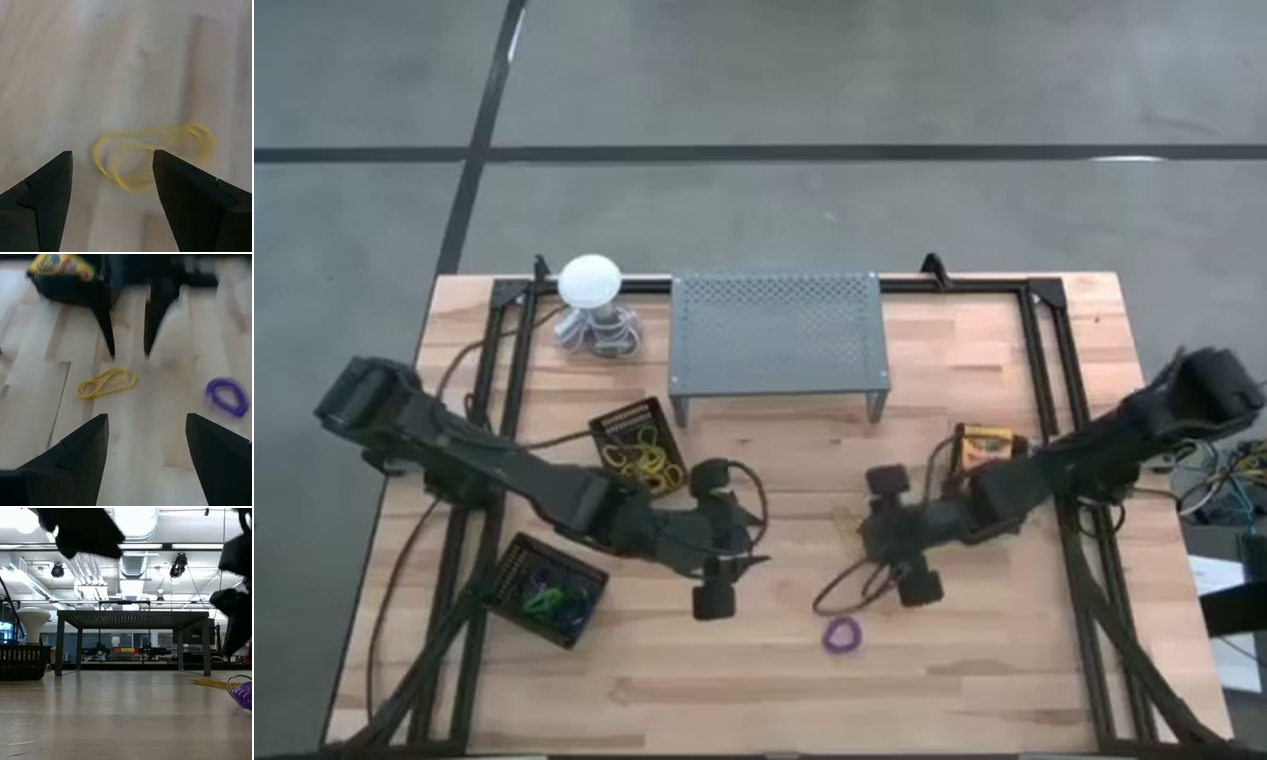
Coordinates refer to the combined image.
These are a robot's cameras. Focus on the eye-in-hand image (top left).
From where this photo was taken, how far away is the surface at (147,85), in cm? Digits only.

16.6

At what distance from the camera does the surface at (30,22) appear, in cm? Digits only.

15.4

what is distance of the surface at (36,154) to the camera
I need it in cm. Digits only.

13.7

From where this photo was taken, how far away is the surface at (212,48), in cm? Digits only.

18.8

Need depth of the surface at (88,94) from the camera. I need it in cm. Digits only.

15.4

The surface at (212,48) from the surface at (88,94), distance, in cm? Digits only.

10.6

